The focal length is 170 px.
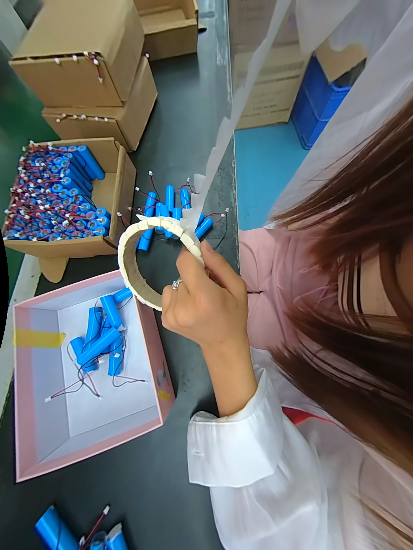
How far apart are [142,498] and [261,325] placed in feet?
1.007

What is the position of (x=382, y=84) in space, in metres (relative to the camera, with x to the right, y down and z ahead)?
(0.186, -0.201, 0.184)

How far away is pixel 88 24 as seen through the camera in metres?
0.271

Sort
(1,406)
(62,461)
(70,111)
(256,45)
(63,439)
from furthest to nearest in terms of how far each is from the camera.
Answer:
(256,45)
(70,111)
(1,406)
(63,439)
(62,461)

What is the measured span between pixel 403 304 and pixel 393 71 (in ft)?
0.754

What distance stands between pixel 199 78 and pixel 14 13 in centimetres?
29.9

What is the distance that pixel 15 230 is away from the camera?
0.222 m

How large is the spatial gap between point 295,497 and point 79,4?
66.9 cm

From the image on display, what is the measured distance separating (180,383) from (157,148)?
397 millimetres

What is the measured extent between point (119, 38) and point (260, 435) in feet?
1.657

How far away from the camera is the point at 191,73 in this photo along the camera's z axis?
0.393m

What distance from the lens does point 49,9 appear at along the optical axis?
256 millimetres

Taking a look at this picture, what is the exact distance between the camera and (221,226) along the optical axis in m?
0.275

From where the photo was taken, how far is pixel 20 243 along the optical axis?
8.41 inches

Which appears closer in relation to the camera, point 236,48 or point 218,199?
point 218,199

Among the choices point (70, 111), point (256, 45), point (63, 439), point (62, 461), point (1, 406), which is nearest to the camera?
point (62, 461)

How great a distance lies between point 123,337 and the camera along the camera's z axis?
225mm

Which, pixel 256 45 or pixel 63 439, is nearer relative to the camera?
pixel 63 439

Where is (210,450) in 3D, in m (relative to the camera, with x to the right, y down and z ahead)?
(0.003, 0.163, 0.161)

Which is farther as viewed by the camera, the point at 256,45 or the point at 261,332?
the point at 256,45

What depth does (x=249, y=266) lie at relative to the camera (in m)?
0.452

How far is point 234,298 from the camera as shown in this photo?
14.7cm

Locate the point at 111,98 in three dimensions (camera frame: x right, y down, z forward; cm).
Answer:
(-14.5, -27.0, 26.6)
